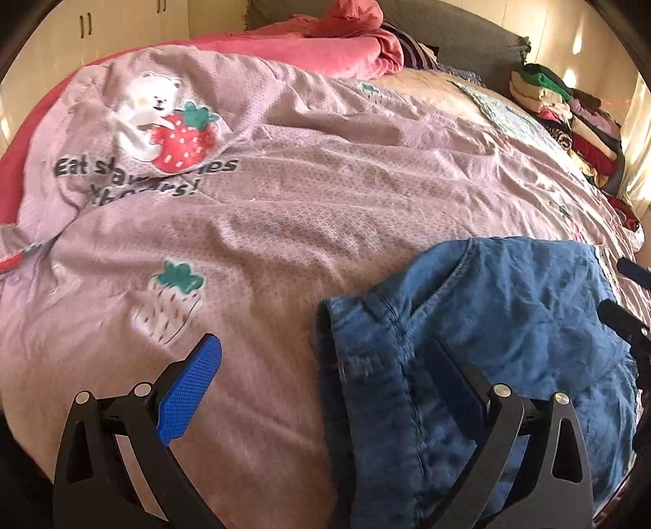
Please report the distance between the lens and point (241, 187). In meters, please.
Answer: around 0.204 meters
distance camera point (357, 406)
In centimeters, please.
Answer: around 10.8 centimeters
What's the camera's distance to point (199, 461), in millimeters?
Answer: around 88 millimeters
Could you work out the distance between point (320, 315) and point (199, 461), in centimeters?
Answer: around 11.3 centimeters
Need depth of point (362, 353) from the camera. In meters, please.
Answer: around 0.121 meters
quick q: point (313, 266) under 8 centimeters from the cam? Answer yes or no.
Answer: no
